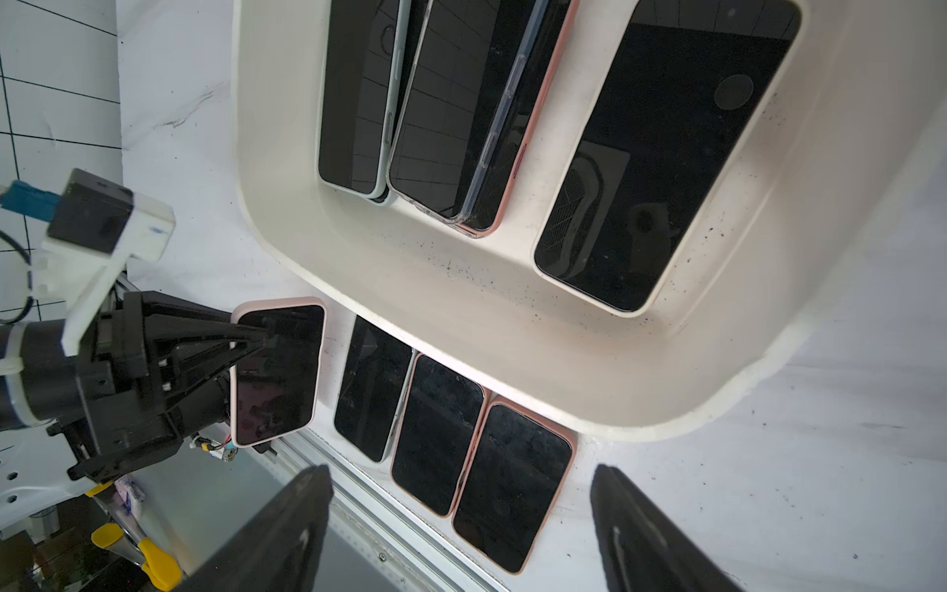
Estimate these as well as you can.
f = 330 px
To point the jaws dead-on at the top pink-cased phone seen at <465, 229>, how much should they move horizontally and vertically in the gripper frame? right: 0.1 centimetres and up: 2.0 centimetres
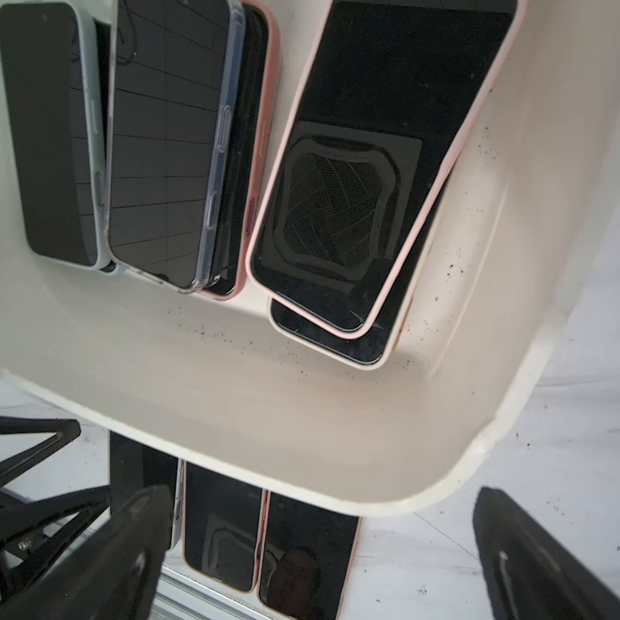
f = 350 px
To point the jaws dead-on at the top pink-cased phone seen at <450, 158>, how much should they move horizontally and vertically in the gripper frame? right: 5.2 centimetres and up: 7.6 centimetres
